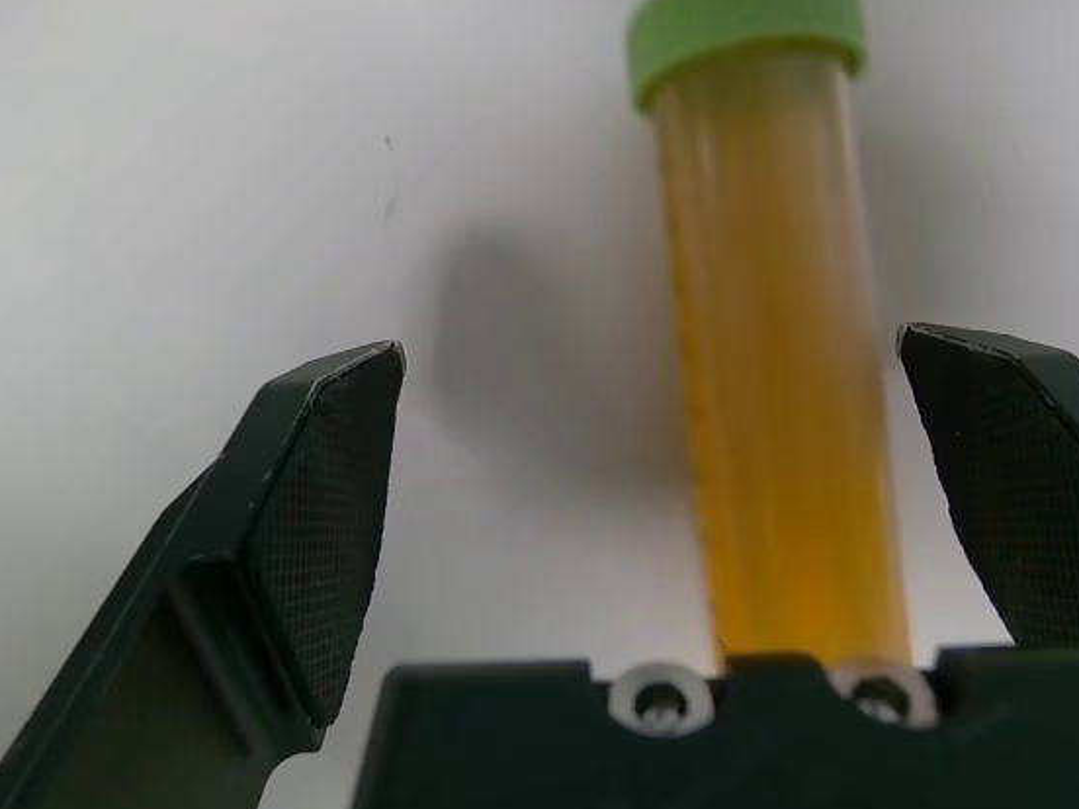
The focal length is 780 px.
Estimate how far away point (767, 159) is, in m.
0.087
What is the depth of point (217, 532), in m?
0.061
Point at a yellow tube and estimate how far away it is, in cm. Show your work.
Pixel: (776, 356)
Opposite edges: (678, 321), (873, 307)
Size in pixels = √((873 - 678)² + (321 - 307)²) = 196 px
True size ≈ 2.3 cm
Depth = focal length · true size / size in pixels = 780 · 2.3 / 196 = 9.2 cm
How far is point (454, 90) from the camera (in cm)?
12.5
